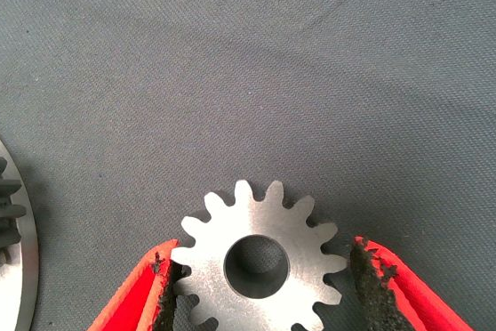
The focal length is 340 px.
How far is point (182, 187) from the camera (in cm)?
11.1
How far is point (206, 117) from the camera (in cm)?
11.2
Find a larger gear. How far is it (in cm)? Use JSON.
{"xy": [260, 304], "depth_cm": 8.3}
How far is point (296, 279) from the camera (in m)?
0.084
